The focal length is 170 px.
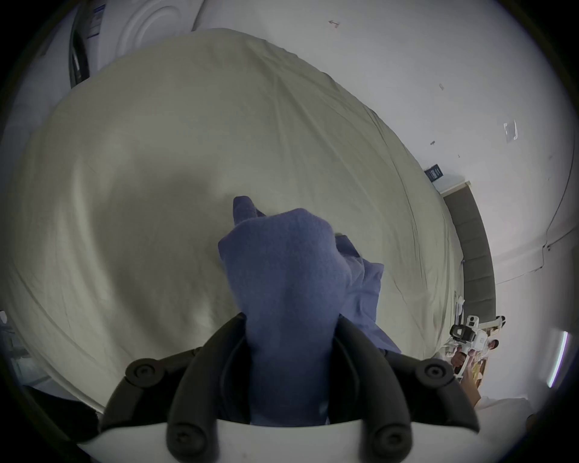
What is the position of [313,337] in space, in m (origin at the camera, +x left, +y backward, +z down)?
(-0.011, -0.072, 0.051)

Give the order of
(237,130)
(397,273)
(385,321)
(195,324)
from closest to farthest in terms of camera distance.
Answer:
1. (195,324)
2. (237,130)
3. (385,321)
4. (397,273)

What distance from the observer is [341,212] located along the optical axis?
0.250 metres

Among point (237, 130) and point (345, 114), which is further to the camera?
point (345, 114)

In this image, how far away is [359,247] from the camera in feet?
0.820

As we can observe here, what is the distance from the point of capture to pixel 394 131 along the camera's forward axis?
855mm

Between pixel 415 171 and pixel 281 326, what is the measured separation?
1.010m

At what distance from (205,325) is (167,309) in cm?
3.6

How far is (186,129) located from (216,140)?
42 millimetres

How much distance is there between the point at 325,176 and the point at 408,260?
285 millimetres

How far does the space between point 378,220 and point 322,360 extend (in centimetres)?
29.6

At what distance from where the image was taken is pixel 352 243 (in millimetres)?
244

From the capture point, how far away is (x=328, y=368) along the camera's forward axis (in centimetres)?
6.7

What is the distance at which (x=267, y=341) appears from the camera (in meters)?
0.074

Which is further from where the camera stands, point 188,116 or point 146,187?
point 188,116

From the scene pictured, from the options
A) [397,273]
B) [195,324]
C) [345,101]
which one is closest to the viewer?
[195,324]

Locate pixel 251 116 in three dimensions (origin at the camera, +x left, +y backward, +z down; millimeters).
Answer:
(58, -216, -174)

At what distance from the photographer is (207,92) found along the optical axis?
189 millimetres

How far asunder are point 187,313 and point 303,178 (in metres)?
0.211

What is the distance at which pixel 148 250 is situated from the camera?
11.5 cm

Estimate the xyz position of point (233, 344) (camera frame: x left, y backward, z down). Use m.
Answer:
(0.026, -0.066, 0.052)

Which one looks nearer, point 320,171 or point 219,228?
point 219,228

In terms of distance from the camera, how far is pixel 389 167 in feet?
1.486
